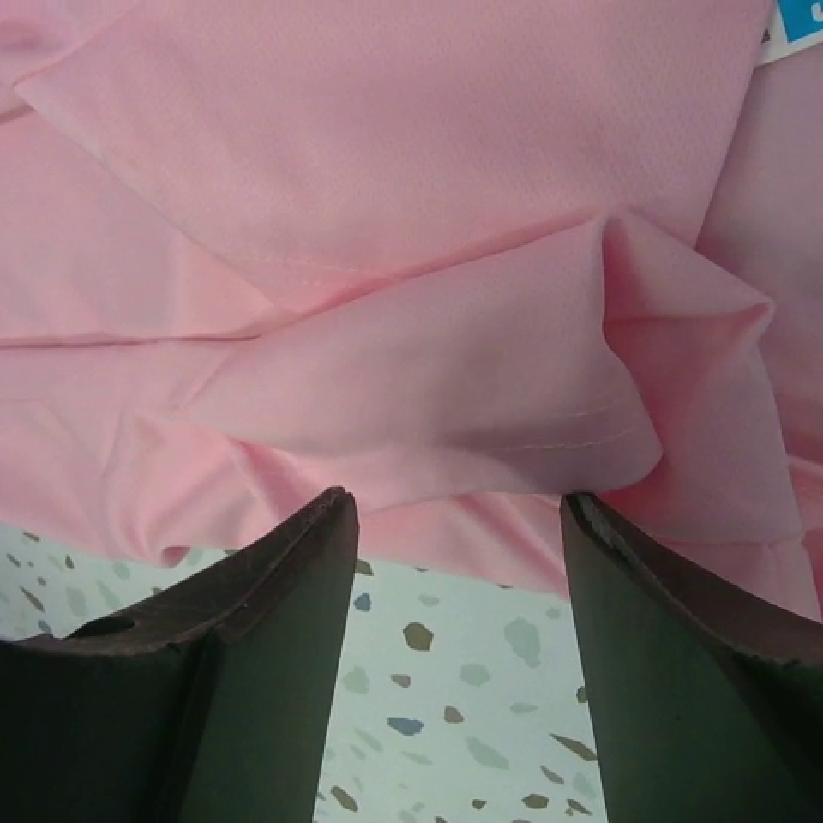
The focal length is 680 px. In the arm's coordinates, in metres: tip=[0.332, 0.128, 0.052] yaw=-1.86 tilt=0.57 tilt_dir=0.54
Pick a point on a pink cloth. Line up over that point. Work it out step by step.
Pink cloth: at (467, 261)
Spot straight below the gripper: (487, 465)
Offset right in the picture ~ -0.011 m
Offset up in the picture ~ 0.046 m
Picture right, in the arm's axes = (cos(yaw), sin(yaw)) = (cos(-1.86), sin(-1.86)) = (-0.285, -0.958)
Picture up, in the arm's axes = (-sin(yaw), cos(yaw)) = (0.958, -0.285)
Move = offset right * picture right + offset up * picture up = -0.011 * (-0.285, -0.958) + 0.046 * (0.958, -0.285) = (0.047, -0.003) m
Goal = tip + move = (0.332, 0.128) + (0.047, -0.003) = (0.379, 0.125) m
Length of the move = sqrt(0.047**2 + (-0.003)**2) = 0.047 m
Lined up before moving (within 0.02 m)? 0.047 >= 0.02, so no
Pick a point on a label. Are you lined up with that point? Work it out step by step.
Label: at (810, 30)
Spot straight below the gripper: (487, 465)
Offset right in the picture ~ 0.051 m
Offset up in the picture ~ 0.091 m
Picture right, in the arm's axes = (cos(yaw), sin(yaw)) = (cos(-1.86), sin(-1.86)) = (-0.285, -0.958)
Picture up, in the arm's axes = (-sin(yaw), cos(yaw)) = (0.958, -0.285)
Move = offset right * picture right + offset up * picture up = 0.051 * (-0.285, -0.958) + 0.091 * (0.958, -0.285) = (0.073, -0.075) m
Goal = tip + move = (0.332, 0.128) + (0.073, -0.075) = (0.405, 0.053) m
Length of the move = sqrt(0.073**2 + (-0.075)**2) = 0.105 m
Lined up (within 0.02 m)? 0.105 >= 0.02, so no
